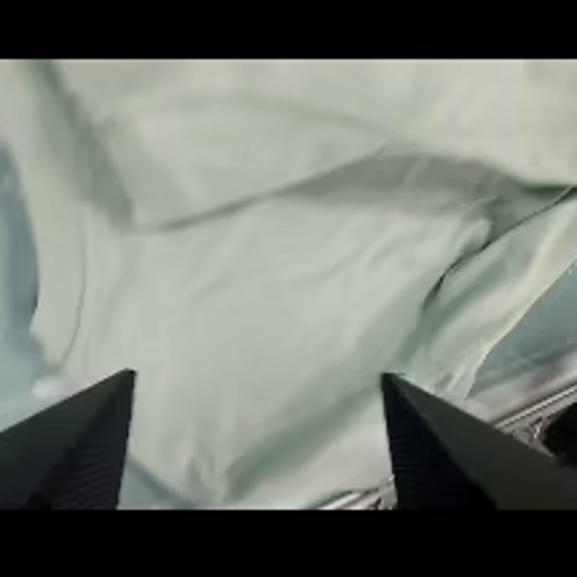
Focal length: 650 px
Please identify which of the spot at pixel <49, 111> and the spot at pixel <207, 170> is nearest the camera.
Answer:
the spot at pixel <49, 111>
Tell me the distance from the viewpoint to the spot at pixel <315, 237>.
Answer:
about 0.382 meters
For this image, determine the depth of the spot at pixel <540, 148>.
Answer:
about 0.495 meters
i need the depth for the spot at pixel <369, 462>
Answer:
about 0.533 meters
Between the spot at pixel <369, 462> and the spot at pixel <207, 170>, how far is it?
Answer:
about 0.317 meters
